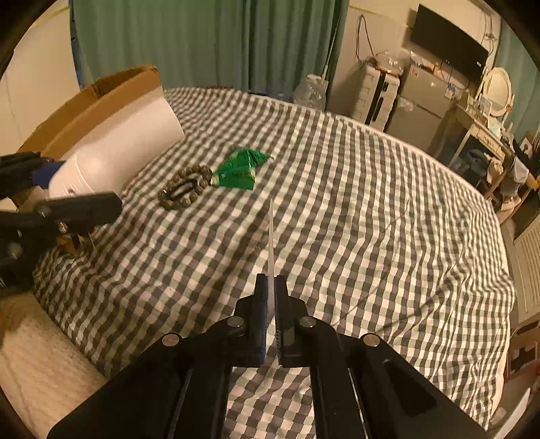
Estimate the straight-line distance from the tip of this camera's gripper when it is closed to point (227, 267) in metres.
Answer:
0.089

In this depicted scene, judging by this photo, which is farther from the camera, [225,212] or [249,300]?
[225,212]

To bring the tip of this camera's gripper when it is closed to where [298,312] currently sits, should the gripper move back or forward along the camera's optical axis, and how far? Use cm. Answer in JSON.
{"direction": "back", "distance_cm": 4.2}

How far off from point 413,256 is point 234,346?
0.247 meters

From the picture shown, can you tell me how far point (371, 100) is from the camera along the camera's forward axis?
45.51 inches

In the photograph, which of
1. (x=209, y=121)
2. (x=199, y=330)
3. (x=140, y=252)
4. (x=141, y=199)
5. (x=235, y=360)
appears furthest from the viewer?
(x=209, y=121)

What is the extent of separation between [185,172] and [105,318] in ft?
0.736

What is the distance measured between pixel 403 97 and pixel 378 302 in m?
1.534

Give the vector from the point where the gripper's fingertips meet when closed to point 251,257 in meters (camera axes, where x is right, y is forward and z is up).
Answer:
(-0.021, 0.084, 0.005)

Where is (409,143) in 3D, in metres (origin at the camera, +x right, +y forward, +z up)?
(1.094, 1.272, 0.652)

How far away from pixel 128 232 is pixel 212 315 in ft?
0.506

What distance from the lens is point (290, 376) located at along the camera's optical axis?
0.145m

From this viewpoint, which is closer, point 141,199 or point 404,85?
point 141,199

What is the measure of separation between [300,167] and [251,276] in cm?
17.5

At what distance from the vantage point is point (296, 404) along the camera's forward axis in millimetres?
132

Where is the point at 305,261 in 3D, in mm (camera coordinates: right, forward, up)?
(38, 214, -36)

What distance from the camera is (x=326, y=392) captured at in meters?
0.043

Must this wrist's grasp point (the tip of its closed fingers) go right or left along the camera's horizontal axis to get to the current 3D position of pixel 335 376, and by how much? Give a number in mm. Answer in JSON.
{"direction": "right", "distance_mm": 19}

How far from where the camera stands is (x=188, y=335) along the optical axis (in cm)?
16.8

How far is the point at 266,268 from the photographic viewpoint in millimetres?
207

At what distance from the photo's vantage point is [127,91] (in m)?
0.183

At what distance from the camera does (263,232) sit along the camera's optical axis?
0.230 meters

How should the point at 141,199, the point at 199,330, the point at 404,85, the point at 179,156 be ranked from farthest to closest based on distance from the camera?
the point at 404,85 > the point at 179,156 > the point at 141,199 > the point at 199,330

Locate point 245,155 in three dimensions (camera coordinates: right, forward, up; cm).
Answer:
(-3.2, 26.1, 9.4)

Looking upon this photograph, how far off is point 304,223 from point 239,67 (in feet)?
6.800

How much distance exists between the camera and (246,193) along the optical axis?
0.257 meters
